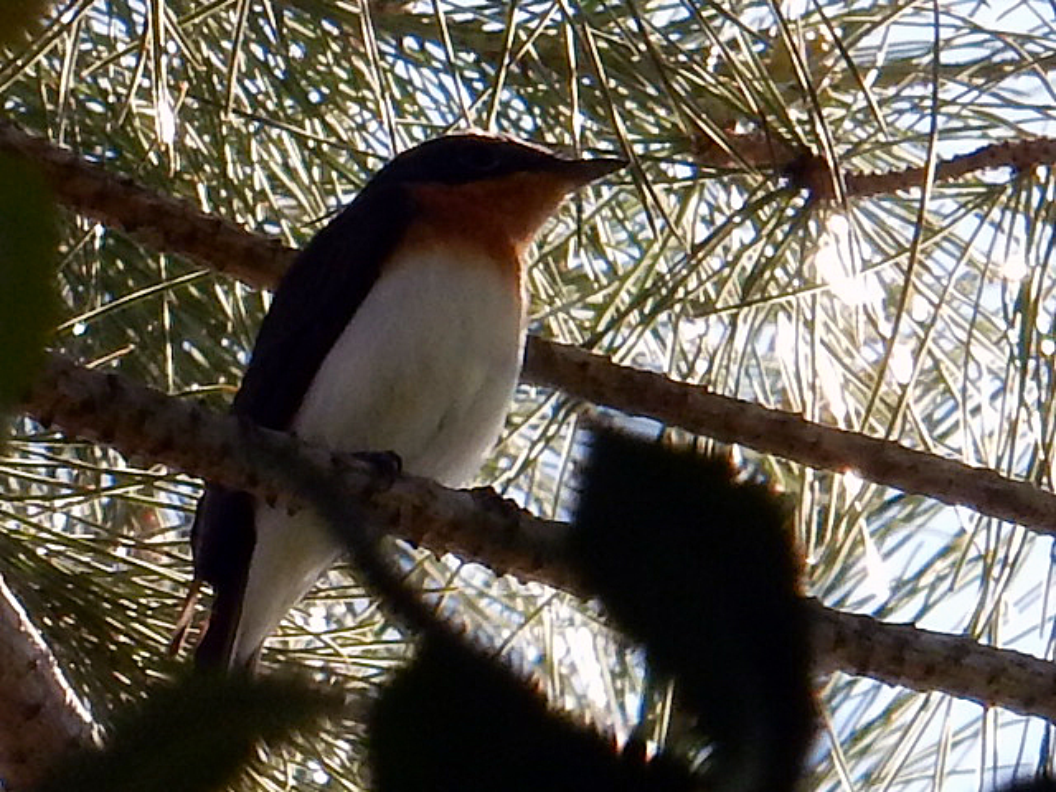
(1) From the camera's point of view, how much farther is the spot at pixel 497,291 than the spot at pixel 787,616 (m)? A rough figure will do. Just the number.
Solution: 0.30
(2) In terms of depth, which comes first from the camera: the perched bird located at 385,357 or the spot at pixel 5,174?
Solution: spot at pixel 5,174
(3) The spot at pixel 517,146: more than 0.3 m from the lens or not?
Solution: yes
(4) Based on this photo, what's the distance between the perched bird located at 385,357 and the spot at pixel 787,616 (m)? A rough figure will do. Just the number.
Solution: 0.31
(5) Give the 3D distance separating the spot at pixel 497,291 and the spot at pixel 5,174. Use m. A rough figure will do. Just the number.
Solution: 0.32
